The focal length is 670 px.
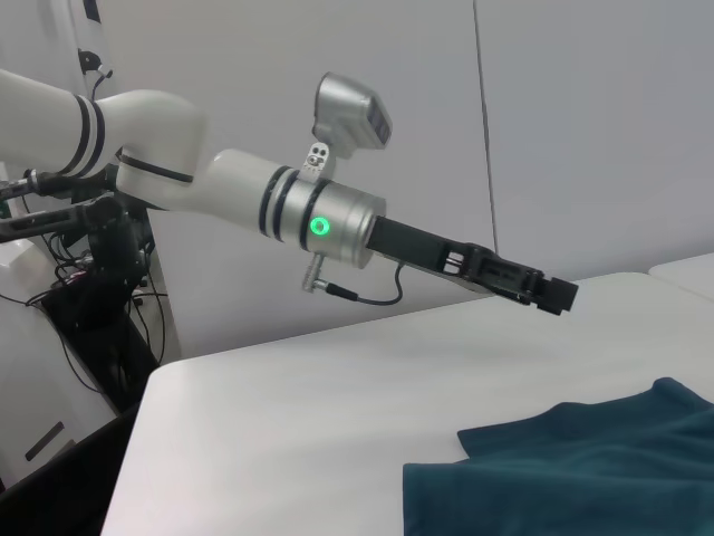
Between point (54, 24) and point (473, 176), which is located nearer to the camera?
point (473, 176)

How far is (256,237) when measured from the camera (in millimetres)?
800

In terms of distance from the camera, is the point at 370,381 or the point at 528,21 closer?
the point at 370,381

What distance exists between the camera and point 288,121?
2.515 feet

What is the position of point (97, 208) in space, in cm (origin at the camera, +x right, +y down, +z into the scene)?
(-54.9, -12.7, 140.3)

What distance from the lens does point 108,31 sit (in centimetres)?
70.3

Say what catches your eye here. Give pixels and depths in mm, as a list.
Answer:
- shirt (580, 475): 437 mm
- plain wall (580, 111): 823 mm

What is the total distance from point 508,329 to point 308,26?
0.39 meters

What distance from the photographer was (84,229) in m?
1.43

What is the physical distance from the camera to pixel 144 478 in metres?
0.55

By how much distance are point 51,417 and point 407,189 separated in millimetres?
1171

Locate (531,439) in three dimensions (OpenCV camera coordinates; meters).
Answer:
(0.123, 0.124, 0.497)

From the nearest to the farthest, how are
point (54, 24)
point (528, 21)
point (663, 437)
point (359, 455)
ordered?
point (663, 437), point (359, 455), point (528, 21), point (54, 24)

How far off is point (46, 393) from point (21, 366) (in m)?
0.09

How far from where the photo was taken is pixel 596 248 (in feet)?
2.88

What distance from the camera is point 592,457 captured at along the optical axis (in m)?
0.44

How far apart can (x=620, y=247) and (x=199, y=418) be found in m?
0.57

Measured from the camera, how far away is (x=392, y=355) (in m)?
0.70
